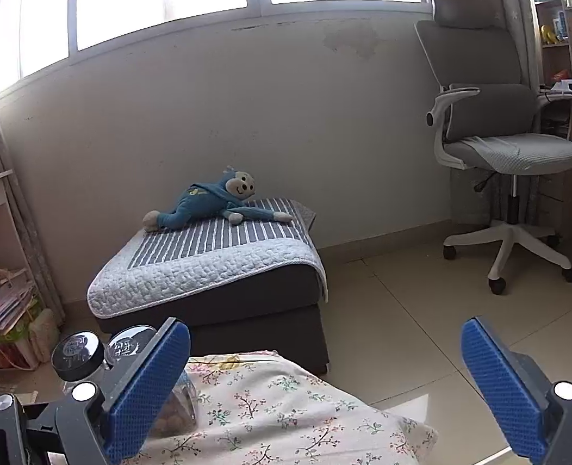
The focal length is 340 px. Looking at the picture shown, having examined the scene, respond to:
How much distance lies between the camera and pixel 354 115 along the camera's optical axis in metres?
1.24

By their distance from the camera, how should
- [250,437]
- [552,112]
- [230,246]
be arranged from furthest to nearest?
[552,112] → [230,246] → [250,437]

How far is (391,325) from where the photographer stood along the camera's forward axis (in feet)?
3.23

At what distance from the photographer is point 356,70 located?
3.868ft

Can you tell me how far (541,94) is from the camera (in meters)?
1.00

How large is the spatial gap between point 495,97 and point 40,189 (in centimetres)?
187.0

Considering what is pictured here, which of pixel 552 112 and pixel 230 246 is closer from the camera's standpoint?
pixel 230 246

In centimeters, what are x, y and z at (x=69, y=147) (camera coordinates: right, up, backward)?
(-87.1, 32.6, -110.6)

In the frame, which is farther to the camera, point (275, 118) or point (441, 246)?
point (441, 246)

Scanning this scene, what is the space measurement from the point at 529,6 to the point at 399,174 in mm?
1026

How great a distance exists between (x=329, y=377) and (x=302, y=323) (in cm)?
20.9

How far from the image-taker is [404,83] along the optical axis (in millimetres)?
1213

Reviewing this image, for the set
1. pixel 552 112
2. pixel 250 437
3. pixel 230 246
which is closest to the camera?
pixel 250 437

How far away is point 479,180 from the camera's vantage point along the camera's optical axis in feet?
3.62

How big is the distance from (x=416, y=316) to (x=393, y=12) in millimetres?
1183

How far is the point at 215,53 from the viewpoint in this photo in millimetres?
1093

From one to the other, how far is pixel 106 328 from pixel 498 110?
1472 mm

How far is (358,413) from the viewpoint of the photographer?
0.43 metres

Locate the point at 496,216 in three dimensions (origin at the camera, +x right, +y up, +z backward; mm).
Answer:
(942, 72, -1299)

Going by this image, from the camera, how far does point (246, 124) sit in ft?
3.92

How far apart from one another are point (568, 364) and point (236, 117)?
52.70 inches

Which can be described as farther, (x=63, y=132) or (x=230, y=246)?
(x=63, y=132)

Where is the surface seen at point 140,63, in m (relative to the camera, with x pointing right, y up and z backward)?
(-0.562, 0.617, -1.059)
